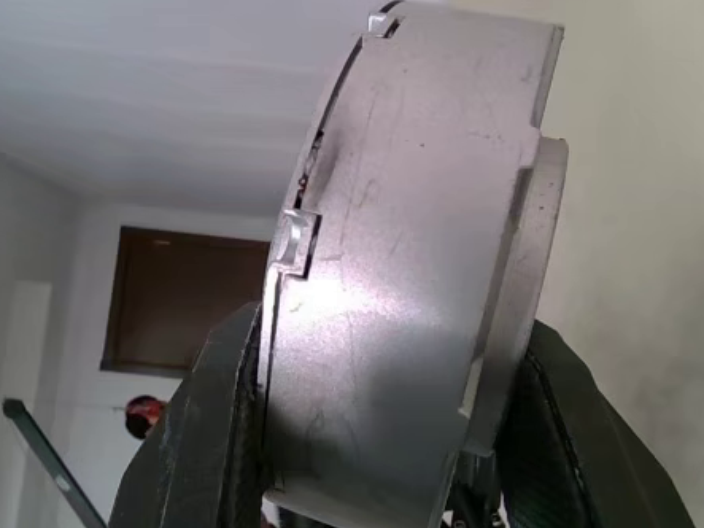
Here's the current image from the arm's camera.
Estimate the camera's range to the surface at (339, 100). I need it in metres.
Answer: approximately 0.080 m
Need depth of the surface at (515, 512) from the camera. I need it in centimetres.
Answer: approximately 8.3 cm
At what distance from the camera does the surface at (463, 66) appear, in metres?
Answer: approximately 0.082 m
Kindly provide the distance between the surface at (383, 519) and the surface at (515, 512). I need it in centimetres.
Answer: approximately 1.7 cm
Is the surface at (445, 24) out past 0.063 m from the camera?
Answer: yes
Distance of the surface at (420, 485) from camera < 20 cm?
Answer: yes
